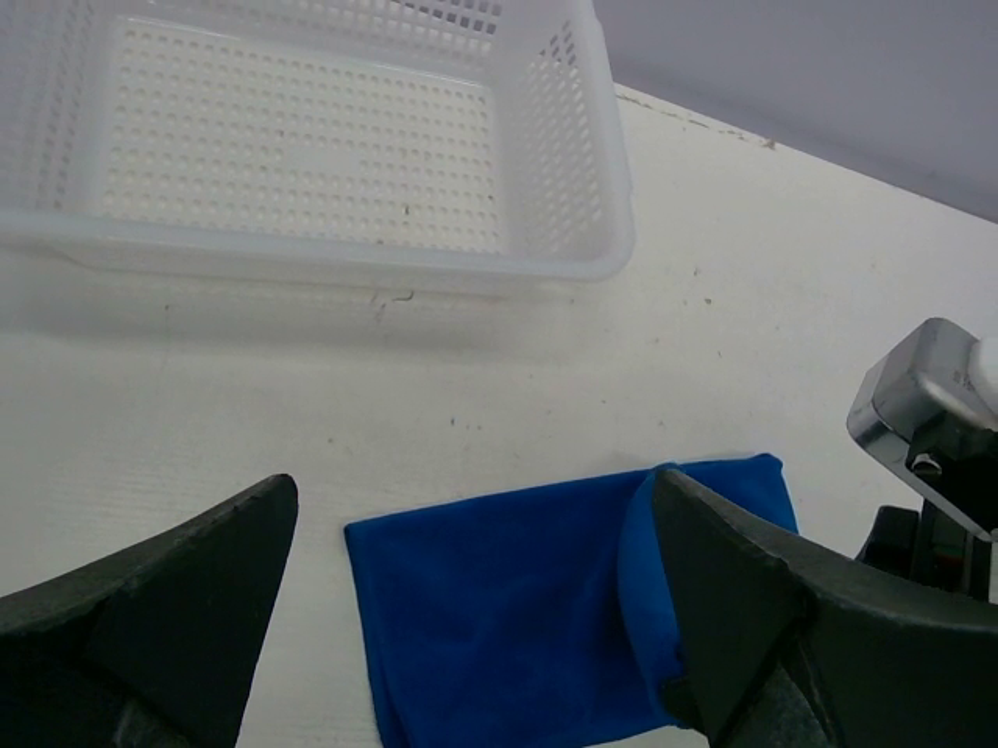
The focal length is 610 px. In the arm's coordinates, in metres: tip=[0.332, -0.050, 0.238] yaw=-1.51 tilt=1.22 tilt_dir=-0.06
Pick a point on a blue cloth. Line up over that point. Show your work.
Blue cloth: pixel (518, 616)
Where the gripper would land: (366, 551)
Gap right in the picture ≈ 0.091 m
Gap up in the picture ≈ -0.035 m
Picture right, in the arm's axes = (cos(yaw), sin(yaw)) = (cos(-1.51), sin(-1.51)) = (0.061, -0.998)
Picture up, in the arm's axes = (-sin(yaw), cos(yaw)) = (0.998, 0.061)
Move = gap right · picture right + gap up · picture up = 0.091 · (0.061, -0.998) + (-0.035) · (0.998, 0.061) = (-0.029, -0.093) m
New position = tip + move = (0.332, -0.050) + (-0.029, -0.093) = (0.303, -0.143) m
Distance to move = √((-0.029)² + (-0.093)²) = 0.097 m
Already lined up (within 0.02 m)? 0.097 ≥ 0.02, so no
